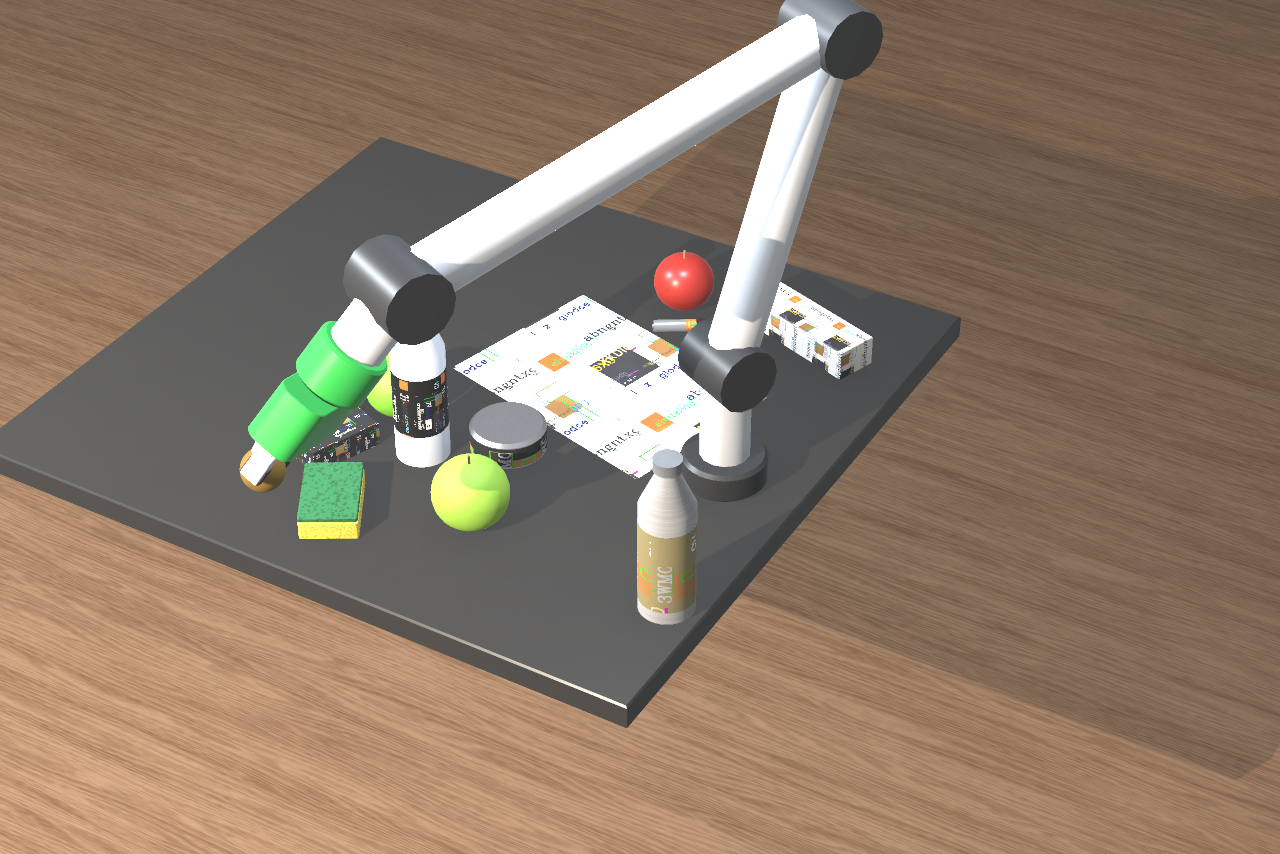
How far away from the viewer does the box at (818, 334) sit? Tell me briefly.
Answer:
About 2.93 metres.
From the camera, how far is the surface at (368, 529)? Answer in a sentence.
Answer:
The surface at (368, 529) sits about 2.71 metres away.
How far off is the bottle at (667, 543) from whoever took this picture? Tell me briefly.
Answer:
Maybe 2.52 metres.
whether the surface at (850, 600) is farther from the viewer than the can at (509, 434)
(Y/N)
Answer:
Y
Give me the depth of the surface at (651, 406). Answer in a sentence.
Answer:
It's about 2.88 metres away.
